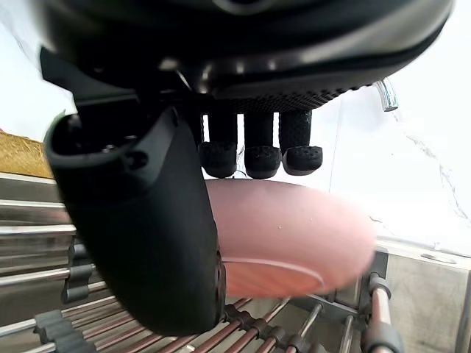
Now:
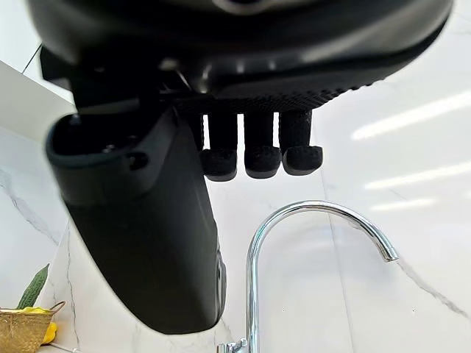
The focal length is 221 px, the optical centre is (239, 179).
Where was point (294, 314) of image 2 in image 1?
hidden
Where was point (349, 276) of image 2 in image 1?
[347, 125]
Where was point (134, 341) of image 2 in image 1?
hidden
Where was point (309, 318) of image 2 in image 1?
hidden
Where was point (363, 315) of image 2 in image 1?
[348, 154]
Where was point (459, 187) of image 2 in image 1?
out of view
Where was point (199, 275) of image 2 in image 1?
on the gripper
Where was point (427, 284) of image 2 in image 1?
[413, 133]
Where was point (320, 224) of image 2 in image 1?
hidden
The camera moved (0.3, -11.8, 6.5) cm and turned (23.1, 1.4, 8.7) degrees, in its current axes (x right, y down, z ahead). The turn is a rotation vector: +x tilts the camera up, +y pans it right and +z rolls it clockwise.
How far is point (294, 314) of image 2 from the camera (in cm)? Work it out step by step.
In image 1: hidden, so can't triangulate
Depth ~ 38.4 cm
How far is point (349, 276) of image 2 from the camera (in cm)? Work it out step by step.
In image 1: (347, 125)
Lens distortion: small
Without the rotation = (347, 125) rotated by (-23.1, -1.4, -8.7) degrees = (335, 200)
Parallax in y = 200 - 276 = -76 px
Pixels from centre = 200 - 179 = 21 px
Depth = (focal length * move down - pixels from centre * move ahead) / parallax = (221 * (-11.8) - 21 * 6.5) / (-76) = (-2607.8 - 136.5) / (-76) = -2744.3 / (-76) = 36.1 cm
